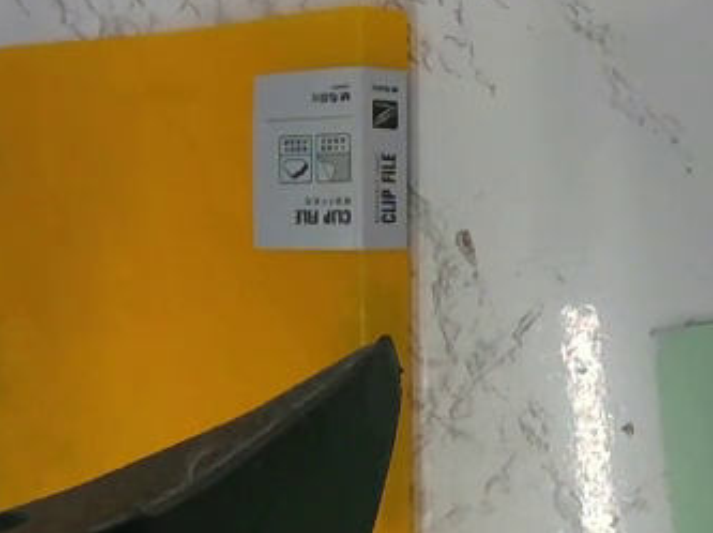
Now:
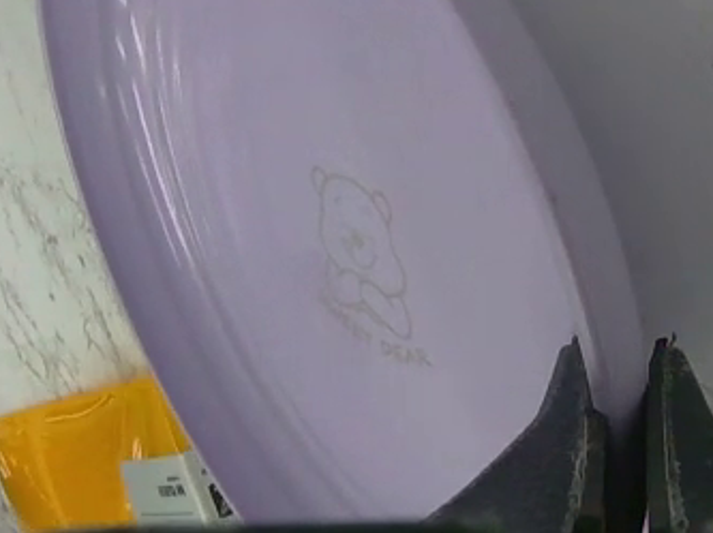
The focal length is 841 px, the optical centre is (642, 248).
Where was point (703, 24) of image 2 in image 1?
out of view
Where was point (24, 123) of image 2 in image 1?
out of view
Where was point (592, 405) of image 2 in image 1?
on the gripper
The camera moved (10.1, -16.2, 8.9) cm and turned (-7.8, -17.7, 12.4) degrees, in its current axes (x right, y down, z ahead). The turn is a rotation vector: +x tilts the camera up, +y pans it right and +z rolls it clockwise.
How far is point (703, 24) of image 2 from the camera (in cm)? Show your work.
In image 1: out of view, so can't triangulate
Depth by eye ≈ 14.6 cm
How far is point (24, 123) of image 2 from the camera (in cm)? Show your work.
In image 1: out of view, so can't triangulate
Depth by eye ≈ 29.6 cm
